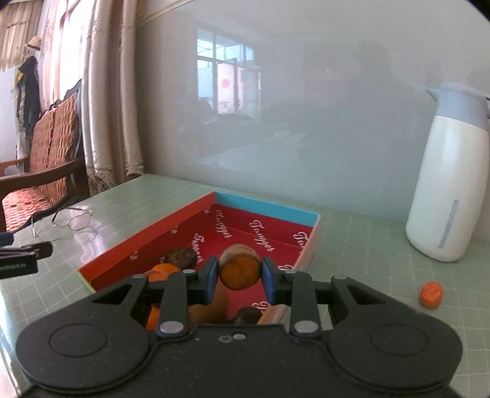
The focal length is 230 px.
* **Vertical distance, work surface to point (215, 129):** 5.1 inches.
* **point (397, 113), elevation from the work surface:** 7.9 inches.
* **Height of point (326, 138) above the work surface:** 5.1 inches.
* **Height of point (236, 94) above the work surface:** 8.4 inches.
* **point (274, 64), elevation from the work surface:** 11.0 inches.
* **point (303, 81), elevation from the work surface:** 9.5 inches.
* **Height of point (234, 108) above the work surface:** 7.1 inches.
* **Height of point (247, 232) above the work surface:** 0.0 inches.
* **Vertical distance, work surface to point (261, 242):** 0.0 inches.
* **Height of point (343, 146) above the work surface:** 4.7 inches.
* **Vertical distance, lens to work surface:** 7.2 inches.
